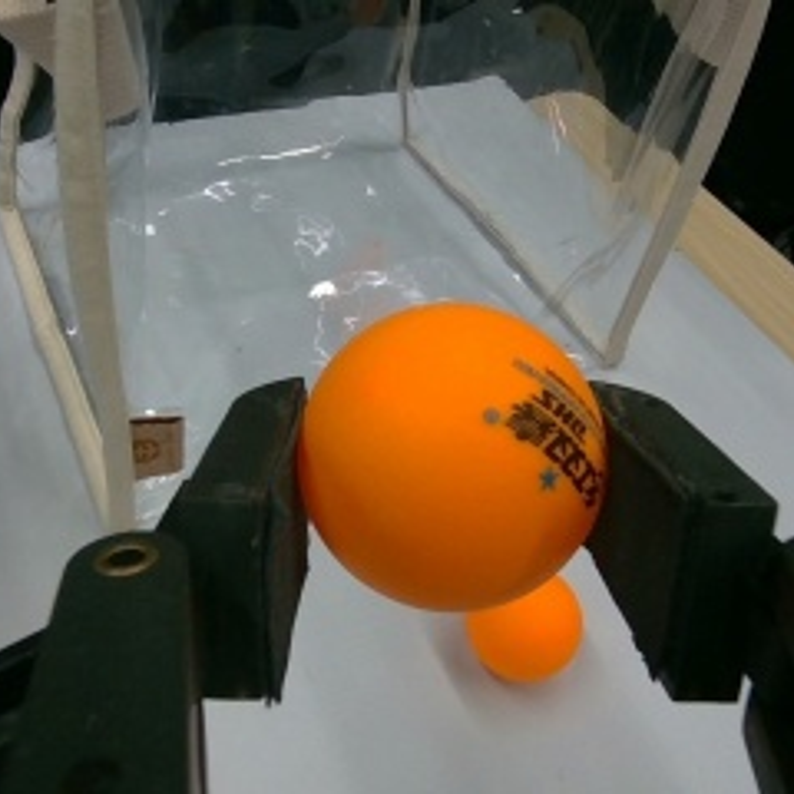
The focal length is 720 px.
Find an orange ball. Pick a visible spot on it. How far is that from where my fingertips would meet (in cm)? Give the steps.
Where the fingertips would meet: pixel (442, 437), depth ≈ 11.2 cm
Orange ball: pixel (524, 633), depth ≈ 23.5 cm
Forward = object depth − fingertip depth = 23.5 − 11.2 = 12.3 cm
Right of the fingertips ≈ 3.7 cm
Down from the fingertips ≈ 7.2 cm
Straight-line distance = √(forward² + right² + down²) = √(12.3² + 3.7² + 7.2²) = 14.7 cm
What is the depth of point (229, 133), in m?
0.44
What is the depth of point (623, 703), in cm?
25.7
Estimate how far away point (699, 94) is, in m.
0.26
